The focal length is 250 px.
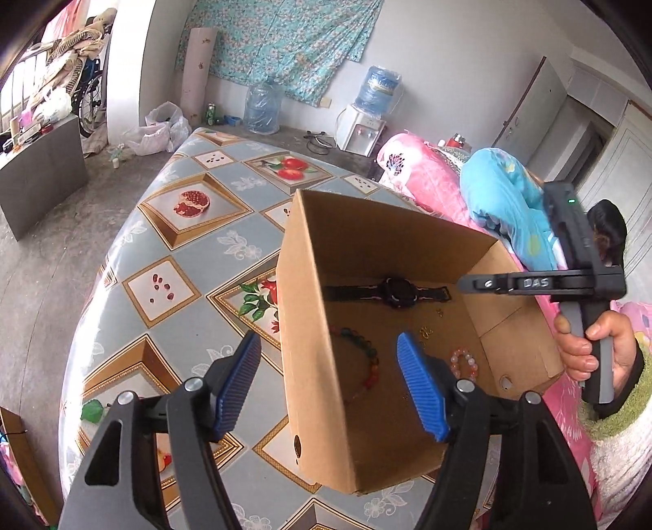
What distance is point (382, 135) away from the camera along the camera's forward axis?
1.846 meters

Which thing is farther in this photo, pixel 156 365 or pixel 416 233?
pixel 416 233

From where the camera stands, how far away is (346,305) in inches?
11.11

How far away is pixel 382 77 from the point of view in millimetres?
1345

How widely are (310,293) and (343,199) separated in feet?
0.357

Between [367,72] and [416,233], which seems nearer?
[416,233]

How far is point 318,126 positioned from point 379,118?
531 mm

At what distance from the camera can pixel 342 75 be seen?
4.889ft

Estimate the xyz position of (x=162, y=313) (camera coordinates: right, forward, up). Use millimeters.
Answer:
(-159, 204, -38)

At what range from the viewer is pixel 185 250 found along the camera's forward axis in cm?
25.8

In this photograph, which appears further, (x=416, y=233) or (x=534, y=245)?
(x=534, y=245)

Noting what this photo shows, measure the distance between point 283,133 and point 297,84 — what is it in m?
0.432

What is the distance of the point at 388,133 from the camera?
6.191ft

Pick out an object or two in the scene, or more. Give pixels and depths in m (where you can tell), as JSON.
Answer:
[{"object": "pink bead bracelet", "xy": [465, 359]}, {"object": "multicoloured bead bracelet", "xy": [367, 359]}, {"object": "open cardboard box", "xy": [310, 310], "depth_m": 0.149}, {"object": "fruit-patterned cloth", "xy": [183, 253], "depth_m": 0.255}]

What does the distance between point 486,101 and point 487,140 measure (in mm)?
427

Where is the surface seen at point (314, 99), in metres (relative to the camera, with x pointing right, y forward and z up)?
(-0.094, 1.634, 1.387)

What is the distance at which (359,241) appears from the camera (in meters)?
0.263

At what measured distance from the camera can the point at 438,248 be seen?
0.299 m
